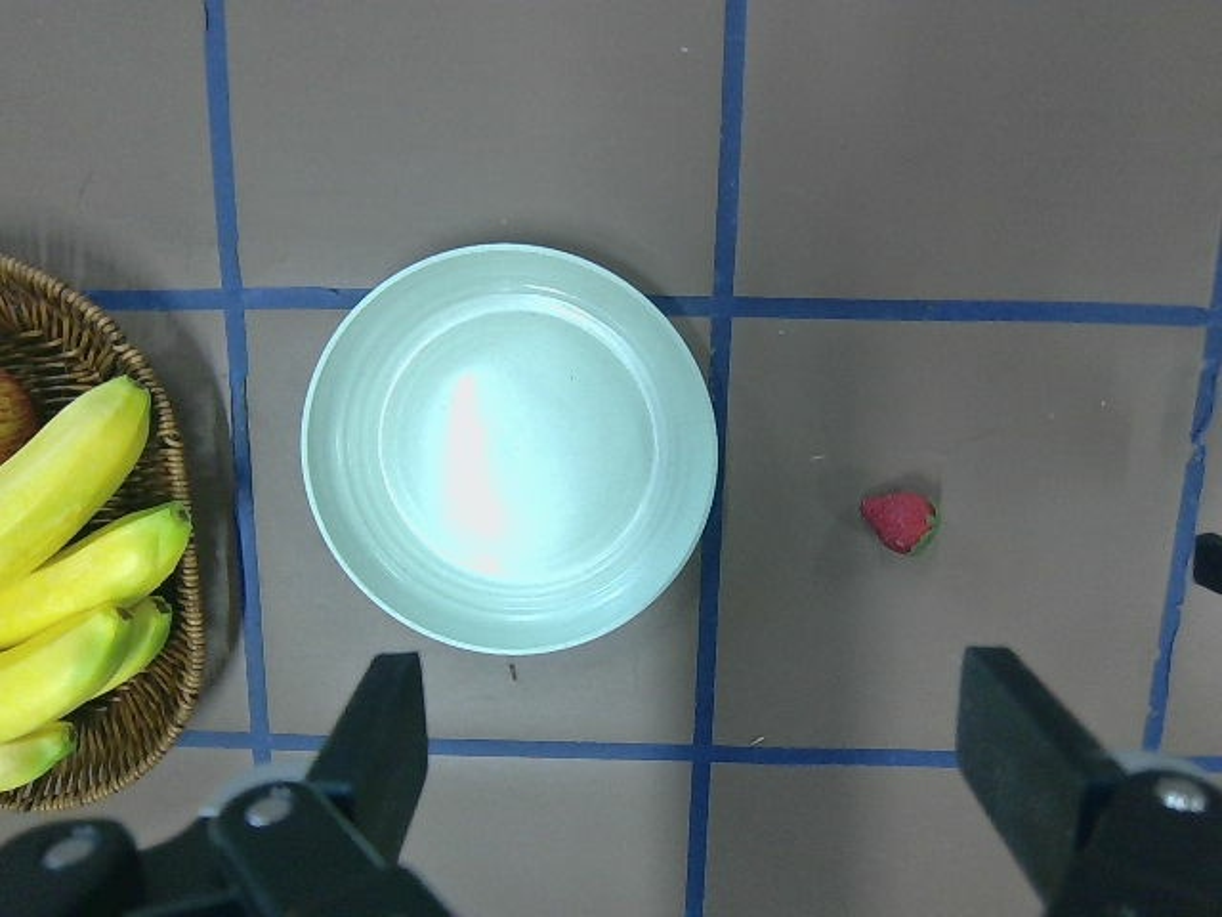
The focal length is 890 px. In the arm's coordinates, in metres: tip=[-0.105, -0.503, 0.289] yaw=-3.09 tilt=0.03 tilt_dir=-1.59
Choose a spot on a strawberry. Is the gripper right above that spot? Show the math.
Strawberry: at (902, 516)
Going straight down, the gripper lands at: (661, 435)
Gap right in the image ≈ 0.114 m
Gap up in the image ≈ -0.039 m
Image right, in the arm's axes = (cos(yaw), sin(yaw)) = (cos(-3.09), sin(-3.09)) = (-0.999, -0.052)
Image up, in the arm's axes = (-sin(yaw), cos(yaw)) = (0.052, -0.999)
Move = gap right * image right + gap up * image up = 0.114 * (-0.999, -0.052) + (-0.039) * (0.052, -0.999) = (-0.116, 0.033) m
New position = tip + move = (-0.105, -0.503) + (-0.116, 0.033) = (-0.221, -0.470) m
Length of the move = sqrt((-0.116)^2 + 0.033^2) = 0.121 m
Lined up (within 0.02 m)? 0.121 >= 0.02, so no
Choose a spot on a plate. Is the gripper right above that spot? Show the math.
Plate: at (510, 434)
Going straight down, the gripper lands at: (661, 435)
Gap right in the image ≈ -0.074 m
Gap up in the image ≈ 0.001 m
Image right, in the arm's axes = (cos(yaw), sin(yaw)) = (cos(-3.09), sin(-3.09)) = (-0.999, -0.052)
Image up, in the arm's axes = (-sin(yaw), cos(yaw)) = (0.052, -0.999)
Move = gap right * image right + gap up * image up = -0.074 * (-0.999, -0.052) + 0.001 * (0.052, -0.999) = (0.074, 0.003) m
New position = tip + move = (-0.105, -0.503) + (0.074, 0.003) = (-0.031, -0.500) m
Length of the move = sqrt(0.074^2 + 0.003^2) = 0.074 m
Lined up (within 0.02 m)? 0.074 >= 0.02, so no
